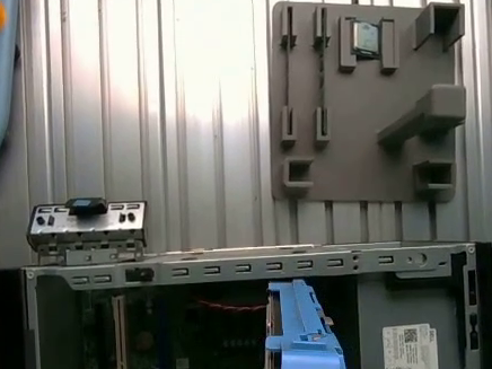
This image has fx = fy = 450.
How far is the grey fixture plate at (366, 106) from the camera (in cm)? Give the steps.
Physical size ≈ 21.7 cm
Opposite edges: (366, 200), (368, 5)
Apparent size = √((368 - 366)² + (200 - 5)²) = 195 px
Depth = focal length · physical size / apparent size = 450 · 21.7 / 195 = 50.1 cm
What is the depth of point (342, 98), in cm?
49.1
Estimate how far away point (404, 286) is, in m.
0.340
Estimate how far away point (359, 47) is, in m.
0.483
